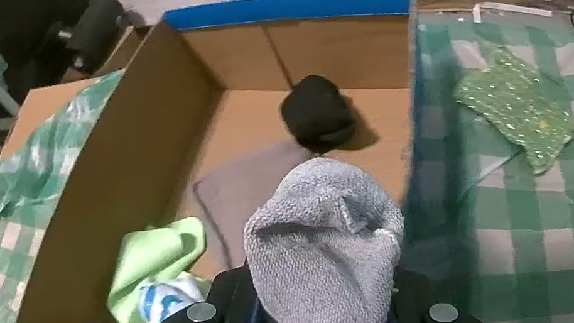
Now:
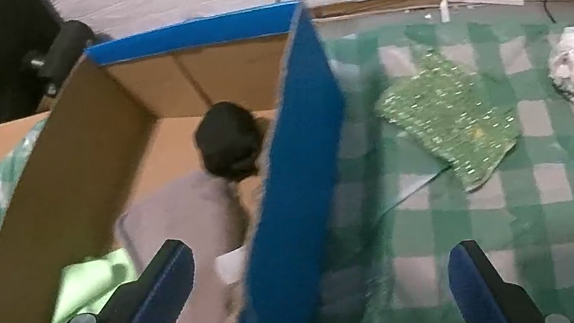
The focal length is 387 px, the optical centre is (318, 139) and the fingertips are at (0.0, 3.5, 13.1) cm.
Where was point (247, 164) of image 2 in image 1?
[338, 136]
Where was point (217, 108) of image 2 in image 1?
[309, 81]
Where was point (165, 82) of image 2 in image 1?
[243, 53]
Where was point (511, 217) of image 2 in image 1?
[569, 200]
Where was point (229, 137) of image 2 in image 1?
[321, 109]
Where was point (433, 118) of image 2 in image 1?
[506, 107]
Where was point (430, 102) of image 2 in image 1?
[502, 93]
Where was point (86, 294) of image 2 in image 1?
[150, 264]
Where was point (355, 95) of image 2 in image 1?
[429, 82]
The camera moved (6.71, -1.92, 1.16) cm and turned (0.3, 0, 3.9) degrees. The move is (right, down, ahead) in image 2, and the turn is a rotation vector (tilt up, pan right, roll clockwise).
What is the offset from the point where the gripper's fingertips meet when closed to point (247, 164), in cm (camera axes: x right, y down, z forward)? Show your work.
Same point in image 1: (338, 136)
Lens distortion: small
Without the rotation = (338, 136) rotated by (-0.3, 0, -3.9) degrees = (338, 137)
Disparity in x = 338 - 247 = 91 px
Pixels from centre = 338 - 318 = 20 px
Depth = (focal length · move right - pixels from centre · move ahead) / disparity = (387 · 6.71 - 20 · 1.16) / 91 = (2596.77 - 23.2) / 91 = 2573.57 / 91 = 28.3 cm
Right of the camera = (x - centre x) · depth / focal length = (247 - 318) · 28.3 / 387 = -5.2 cm
Down from the camera = (y - centre y) · depth / focal length = (164 - 139) · 28.3 / 387 = 1.8 cm
Offset = (right, down, depth) - fingertips = (-5.2, 1.8, 28.3) - (0.0, 3.5, 13.1) = (-5.2, -1.7, 15.2) cm
Would closing now pinch that exact spot? no
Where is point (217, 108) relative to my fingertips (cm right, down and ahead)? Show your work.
Same point in image 1: (309, 81)
Lens distortion: small
Without the rotation = (309, 81) rotated by (-0.3, 0, -3.9) degrees = (305, 84)
Disparity in x = 305 - 217 = 88 px
Pixels from centre = 305 - 318 = -13 px
Depth = (focal length · move right - pixels from centre · move ahead) / disparity = (387 · 6.71 - (-13) · 1.16) / 88 = (2596.77 - (-15.08)) / 88 = 2611.85 / 88 = 29.7 cm
Right of the camera ≈ -8.0 cm
Down from the camera ≈ -2.5 cm
Offset = (right, down, depth) - fingertips = (-8.0, -2.5, 29.7) - (0.0, 3.5, 13.1) = (-8.0, -6.0, 16.6) cm
Would closing now pinch that exact spot? no
